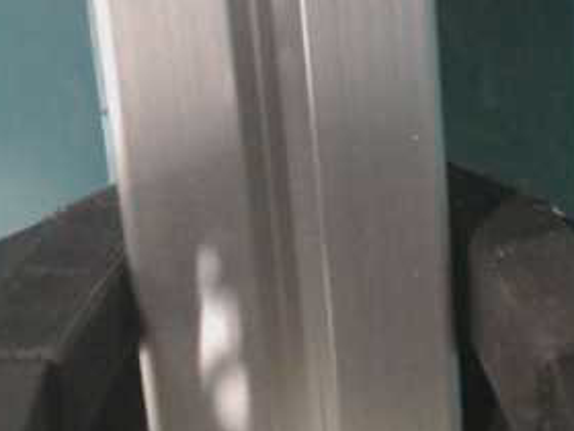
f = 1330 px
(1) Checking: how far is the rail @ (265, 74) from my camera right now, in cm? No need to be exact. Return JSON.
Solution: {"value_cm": 11}
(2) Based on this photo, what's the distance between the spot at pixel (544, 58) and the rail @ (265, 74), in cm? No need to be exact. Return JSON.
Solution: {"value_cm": 6}
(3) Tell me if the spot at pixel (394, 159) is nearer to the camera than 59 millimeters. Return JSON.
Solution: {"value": false}
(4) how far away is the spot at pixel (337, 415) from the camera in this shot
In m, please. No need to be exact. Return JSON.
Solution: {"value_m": 0.12}
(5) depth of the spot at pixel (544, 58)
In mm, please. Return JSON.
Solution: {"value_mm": 164}
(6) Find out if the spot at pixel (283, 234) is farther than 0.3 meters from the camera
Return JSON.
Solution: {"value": false}
